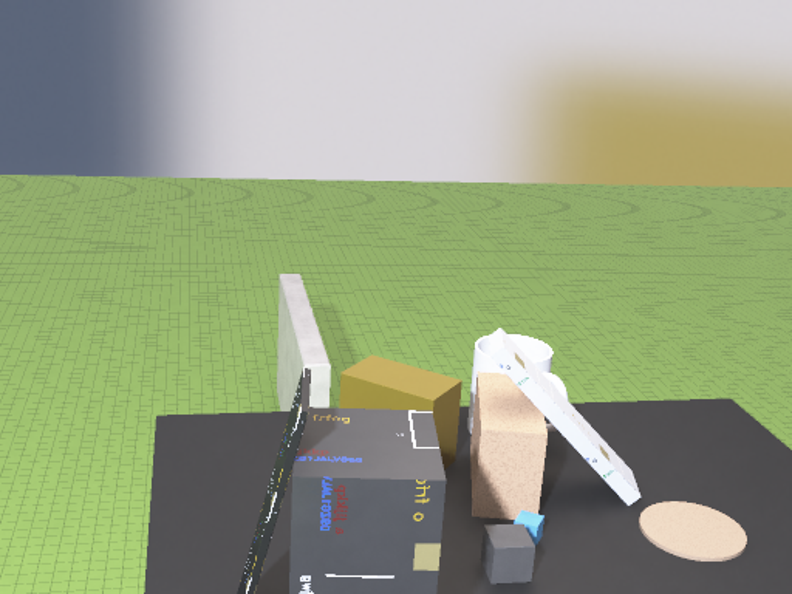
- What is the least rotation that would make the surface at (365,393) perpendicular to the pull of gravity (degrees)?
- 90 deg
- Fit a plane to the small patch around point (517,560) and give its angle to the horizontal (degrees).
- 90 deg
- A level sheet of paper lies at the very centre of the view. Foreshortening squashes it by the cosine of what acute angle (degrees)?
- 71 deg
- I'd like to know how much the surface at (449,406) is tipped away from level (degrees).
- 90 deg
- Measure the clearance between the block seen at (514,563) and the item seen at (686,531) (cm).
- 14 centimeters
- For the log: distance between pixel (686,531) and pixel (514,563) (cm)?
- 20 centimeters
